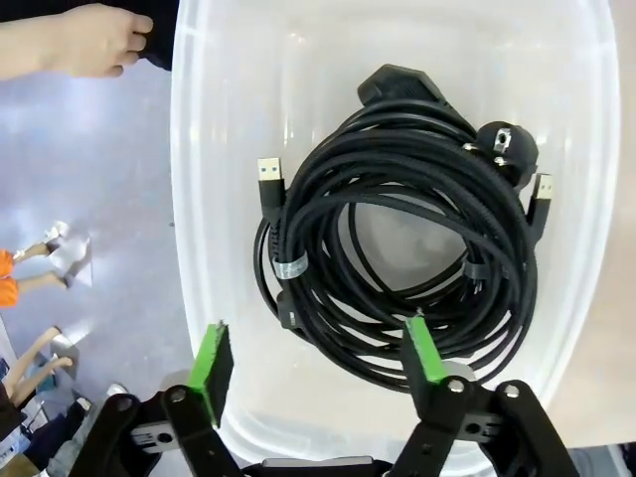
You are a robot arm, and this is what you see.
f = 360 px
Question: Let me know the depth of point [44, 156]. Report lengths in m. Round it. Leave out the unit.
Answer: 1.47

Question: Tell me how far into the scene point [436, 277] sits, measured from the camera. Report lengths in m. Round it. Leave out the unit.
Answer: 0.25

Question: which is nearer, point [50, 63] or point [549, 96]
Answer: point [549, 96]

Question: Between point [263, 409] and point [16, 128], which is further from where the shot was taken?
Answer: point [16, 128]

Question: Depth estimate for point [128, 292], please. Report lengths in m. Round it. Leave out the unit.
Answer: 1.57

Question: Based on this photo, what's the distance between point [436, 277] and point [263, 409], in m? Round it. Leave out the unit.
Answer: 0.16

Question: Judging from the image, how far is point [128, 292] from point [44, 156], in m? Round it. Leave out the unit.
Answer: 0.88

